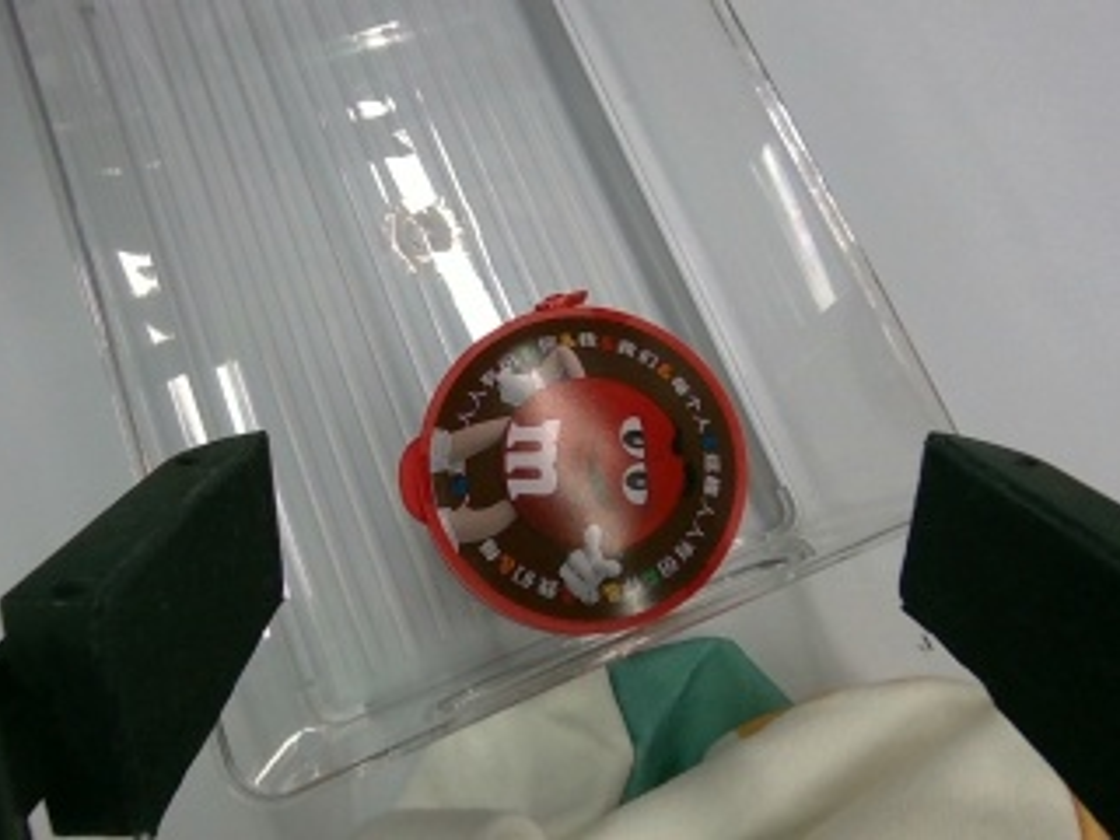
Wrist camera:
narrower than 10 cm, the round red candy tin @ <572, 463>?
Yes
